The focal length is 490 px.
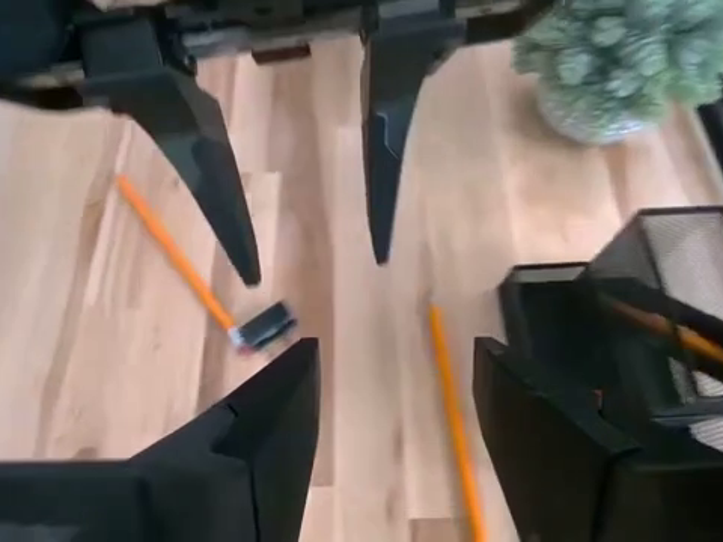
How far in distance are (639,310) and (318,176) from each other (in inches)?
9.44

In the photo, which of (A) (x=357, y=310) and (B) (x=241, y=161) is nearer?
(A) (x=357, y=310)

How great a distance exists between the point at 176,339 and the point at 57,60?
22.0 centimetres

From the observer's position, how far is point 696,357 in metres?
0.236

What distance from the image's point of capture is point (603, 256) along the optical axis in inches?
11.78

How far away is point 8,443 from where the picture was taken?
0.292 m

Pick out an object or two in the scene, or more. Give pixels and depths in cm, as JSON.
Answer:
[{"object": "orange pencil", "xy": [710, 350], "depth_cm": 23.6}]

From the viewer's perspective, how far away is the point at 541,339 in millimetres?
322

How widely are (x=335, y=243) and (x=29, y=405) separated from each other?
0.737 ft

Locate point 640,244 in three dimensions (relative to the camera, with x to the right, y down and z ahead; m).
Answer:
(0.150, -0.014, 0.262)

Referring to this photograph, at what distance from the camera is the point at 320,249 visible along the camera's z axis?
1.172 ft

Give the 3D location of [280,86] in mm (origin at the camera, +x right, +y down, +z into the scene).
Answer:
(-70, -161, 424)

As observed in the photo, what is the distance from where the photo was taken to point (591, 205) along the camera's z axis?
1.249 feet

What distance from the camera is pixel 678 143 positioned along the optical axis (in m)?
0.410

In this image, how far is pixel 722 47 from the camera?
0.313m

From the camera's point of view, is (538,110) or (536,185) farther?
(538,110)

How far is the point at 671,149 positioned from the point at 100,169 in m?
0.466

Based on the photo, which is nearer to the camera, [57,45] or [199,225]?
[57,45]
